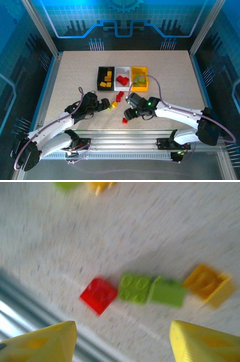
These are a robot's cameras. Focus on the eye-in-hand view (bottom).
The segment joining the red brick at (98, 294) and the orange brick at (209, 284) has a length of 11.2 centimetres.
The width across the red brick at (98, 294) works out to 3.6 centimetres.
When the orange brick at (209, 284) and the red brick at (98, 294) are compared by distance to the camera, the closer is the orange brick.
